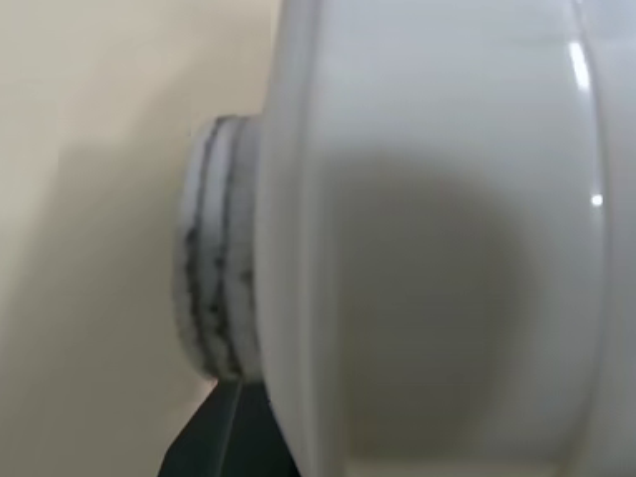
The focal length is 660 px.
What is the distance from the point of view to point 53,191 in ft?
1.04

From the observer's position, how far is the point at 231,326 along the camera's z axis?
0.198 ft

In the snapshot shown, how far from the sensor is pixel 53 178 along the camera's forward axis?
0.32 m

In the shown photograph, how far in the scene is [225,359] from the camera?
62mm

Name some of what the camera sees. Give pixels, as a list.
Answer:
- white box [508, 235]

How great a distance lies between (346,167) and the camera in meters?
0.06

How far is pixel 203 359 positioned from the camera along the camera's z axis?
63 mm

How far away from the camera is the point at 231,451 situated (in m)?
0.07
